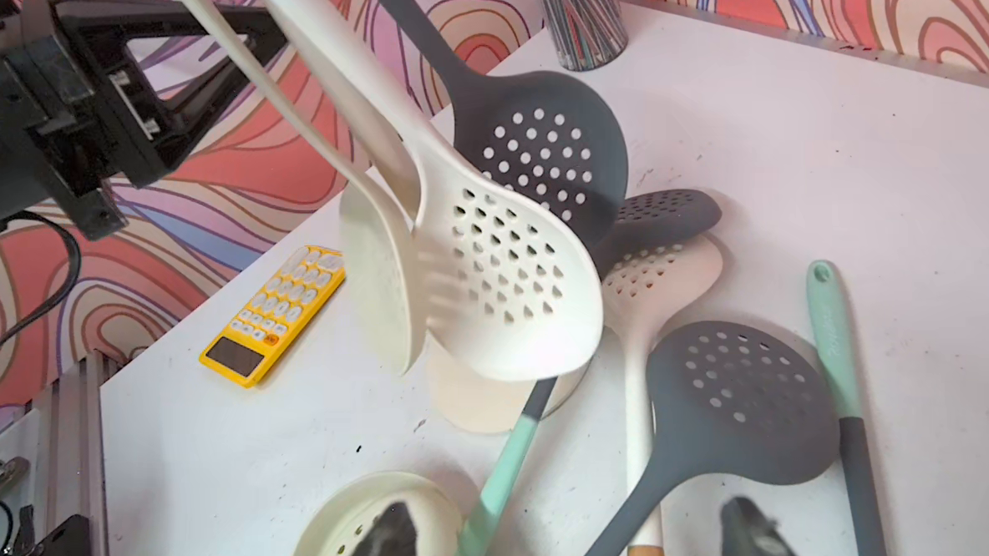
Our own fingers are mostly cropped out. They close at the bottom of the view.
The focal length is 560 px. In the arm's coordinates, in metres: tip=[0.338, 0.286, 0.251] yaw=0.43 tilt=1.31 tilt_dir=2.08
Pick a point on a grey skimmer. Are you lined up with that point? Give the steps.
Grey skimmer: at (742, 398)
Spot straight below the gripper: below the image
Error right in the image: about 0.040 m
Error up in the image: about 0.120 m
Image right, in the arm's axes = (cos(yaw), sin(yaw)) = (cos(0.43), sin(0.43)) = (0.909, 0.417)
Image up, in the arm's axes = (-sin(yaw), cos(yaw)) = (-0.417, 0.909)
Move = error right * image right + error up * image up = 0.040 * (0.909, 0.417) + 0.120 * (-0.417, 0.909) = (-0.014, 0.126) m
Goal = tip + move = (0.338, 0.286) + (-0.014, 0.126) = (0.324, 0.412) m
Distance to move = sqrt((-0.014)^2 + 0.126^2) = 0.127 m
Lined up (within 0.02 m)? 0.127 >= 0.02, so no
